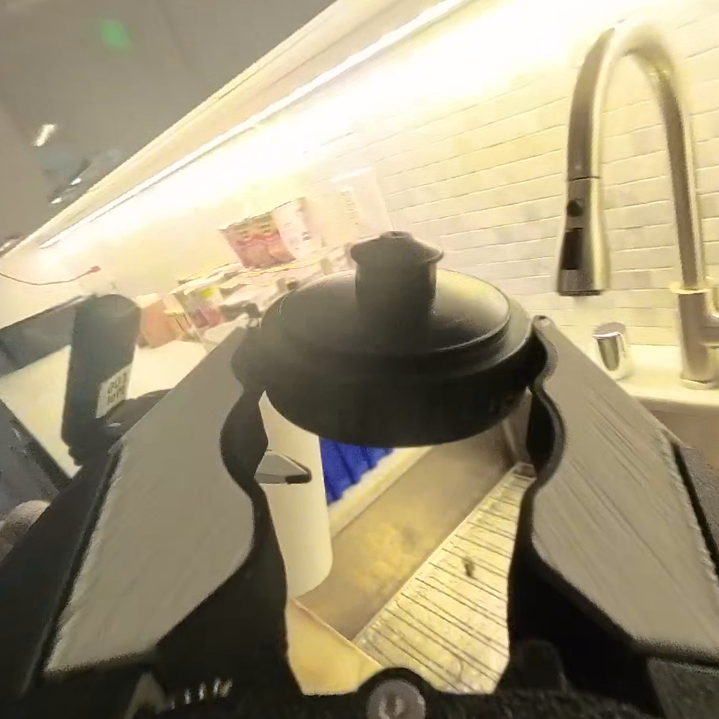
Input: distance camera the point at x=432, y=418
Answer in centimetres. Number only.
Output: 11.1
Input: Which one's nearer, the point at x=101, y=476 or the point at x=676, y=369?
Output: point at x=101, y=476
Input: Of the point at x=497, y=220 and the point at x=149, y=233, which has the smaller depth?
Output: point at x=497, y=220
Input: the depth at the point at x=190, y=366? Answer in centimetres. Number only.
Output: 154.3
